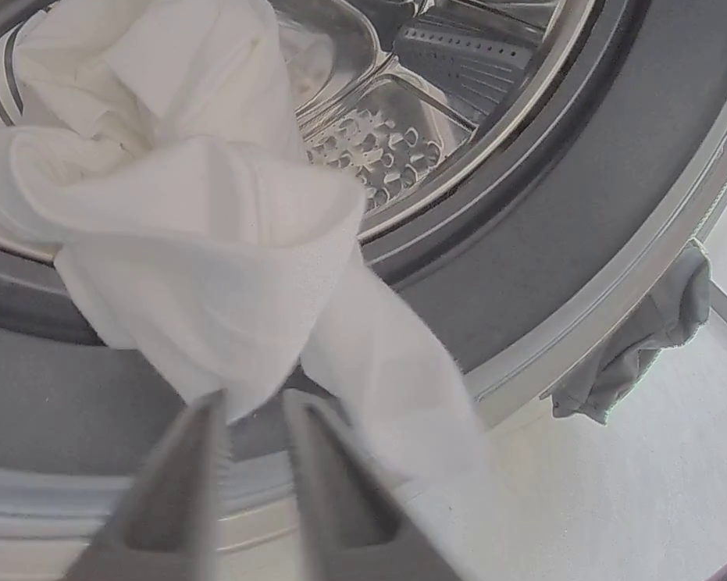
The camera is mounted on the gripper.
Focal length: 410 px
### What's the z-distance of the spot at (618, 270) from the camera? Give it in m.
0.156 metres

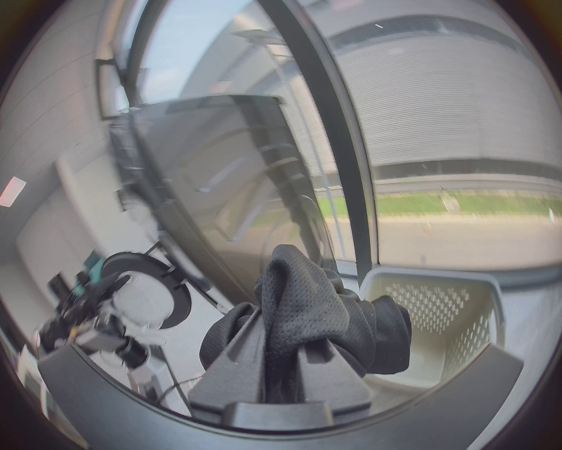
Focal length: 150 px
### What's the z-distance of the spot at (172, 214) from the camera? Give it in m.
0.154 metres

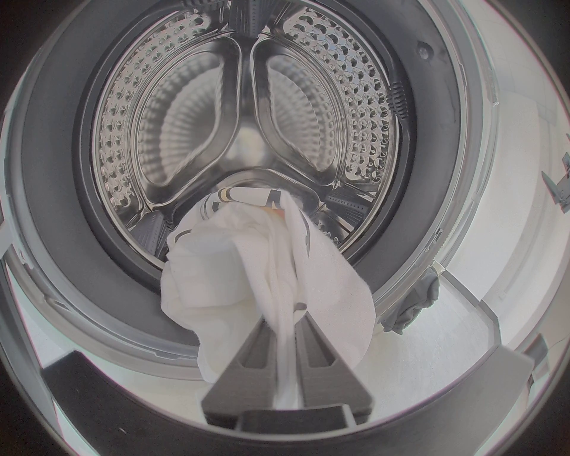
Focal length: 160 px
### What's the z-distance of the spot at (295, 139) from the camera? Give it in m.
0.297 metres

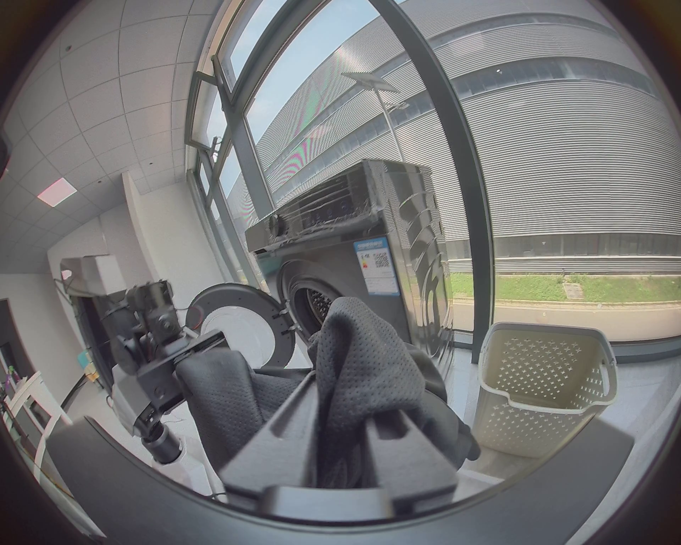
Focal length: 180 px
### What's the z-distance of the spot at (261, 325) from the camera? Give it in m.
0.651 metres

